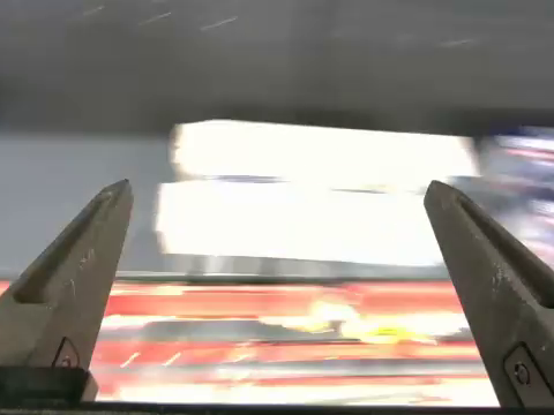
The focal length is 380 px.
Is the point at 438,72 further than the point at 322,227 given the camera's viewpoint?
Yes

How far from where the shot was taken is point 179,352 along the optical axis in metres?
0.299

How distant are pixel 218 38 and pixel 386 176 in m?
0.254

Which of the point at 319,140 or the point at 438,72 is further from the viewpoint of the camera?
the point at 438,72

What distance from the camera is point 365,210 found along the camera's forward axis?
304 mm

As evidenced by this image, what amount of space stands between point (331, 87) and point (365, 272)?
221mm

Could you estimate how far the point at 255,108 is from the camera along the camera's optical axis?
0.407 m

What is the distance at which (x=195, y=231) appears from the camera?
275 millimetres

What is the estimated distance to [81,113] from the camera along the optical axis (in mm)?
364

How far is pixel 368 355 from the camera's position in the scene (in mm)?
326

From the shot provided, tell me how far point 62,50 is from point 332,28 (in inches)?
11.92

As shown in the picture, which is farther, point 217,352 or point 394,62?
point 394,62

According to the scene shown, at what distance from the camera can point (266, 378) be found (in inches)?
12.04

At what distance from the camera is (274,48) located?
1.460 ft

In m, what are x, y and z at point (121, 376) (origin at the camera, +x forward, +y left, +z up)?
(0.287, 0.120, -0.131)

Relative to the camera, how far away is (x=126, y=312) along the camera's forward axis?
29.7 cm

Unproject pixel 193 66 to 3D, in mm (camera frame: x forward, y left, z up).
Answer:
(419, 94, 158)

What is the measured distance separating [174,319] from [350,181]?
181mm

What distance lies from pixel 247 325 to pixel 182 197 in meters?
0.119

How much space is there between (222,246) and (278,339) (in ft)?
0.329

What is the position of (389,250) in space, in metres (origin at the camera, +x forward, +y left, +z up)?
(0.302, -0.086, -0.033)
